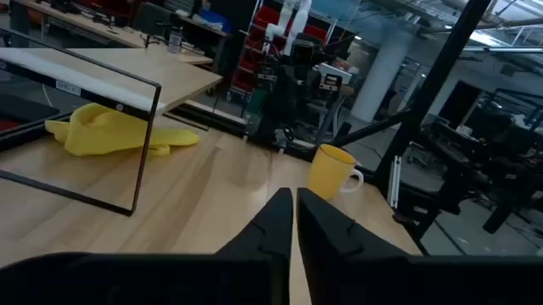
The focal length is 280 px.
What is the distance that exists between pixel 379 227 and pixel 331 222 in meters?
0.577

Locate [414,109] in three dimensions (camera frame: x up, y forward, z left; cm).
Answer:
(12.4, 74.4, -38.4)

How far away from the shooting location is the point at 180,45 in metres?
2.244

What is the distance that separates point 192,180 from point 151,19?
12.497 ft

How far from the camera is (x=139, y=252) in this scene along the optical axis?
12.46 inches

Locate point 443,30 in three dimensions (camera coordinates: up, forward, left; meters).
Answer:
(2.019, 4.404, -2.752)

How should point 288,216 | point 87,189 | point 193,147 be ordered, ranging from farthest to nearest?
point 193,147 > point 87,189 > point 288,216

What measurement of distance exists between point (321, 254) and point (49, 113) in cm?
188.3

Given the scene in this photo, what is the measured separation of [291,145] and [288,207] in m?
0.708

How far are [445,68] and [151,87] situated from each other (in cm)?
71.2

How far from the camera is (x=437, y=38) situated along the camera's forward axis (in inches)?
173.48

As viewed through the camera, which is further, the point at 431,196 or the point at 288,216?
the point at 431,196

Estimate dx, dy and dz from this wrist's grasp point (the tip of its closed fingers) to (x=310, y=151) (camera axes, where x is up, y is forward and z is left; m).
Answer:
(0.031, 0.677, -0.095)

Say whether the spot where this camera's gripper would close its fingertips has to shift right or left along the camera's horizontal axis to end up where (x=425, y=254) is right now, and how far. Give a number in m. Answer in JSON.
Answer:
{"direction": "right", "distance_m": 0.300}

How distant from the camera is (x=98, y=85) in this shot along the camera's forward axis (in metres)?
0.329

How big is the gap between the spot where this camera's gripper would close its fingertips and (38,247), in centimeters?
31.0

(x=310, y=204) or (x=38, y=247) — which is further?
(x=38, y=247)

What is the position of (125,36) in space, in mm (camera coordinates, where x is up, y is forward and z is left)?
(872, 2000, 1083)

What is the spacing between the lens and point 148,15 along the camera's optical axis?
3518mm

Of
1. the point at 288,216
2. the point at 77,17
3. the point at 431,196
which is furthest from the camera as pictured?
the point at 77,17

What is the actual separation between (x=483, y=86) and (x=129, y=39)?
211.27 inches

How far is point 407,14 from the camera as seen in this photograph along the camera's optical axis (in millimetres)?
4360

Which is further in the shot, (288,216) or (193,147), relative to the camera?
(193,147)

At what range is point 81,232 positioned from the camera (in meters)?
0.310

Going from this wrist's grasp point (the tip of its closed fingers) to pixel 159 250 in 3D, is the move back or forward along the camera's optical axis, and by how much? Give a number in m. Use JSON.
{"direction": "forward", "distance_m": 0.218}

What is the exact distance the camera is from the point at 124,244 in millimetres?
317

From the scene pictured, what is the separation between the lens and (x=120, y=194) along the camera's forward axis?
1.286 feet
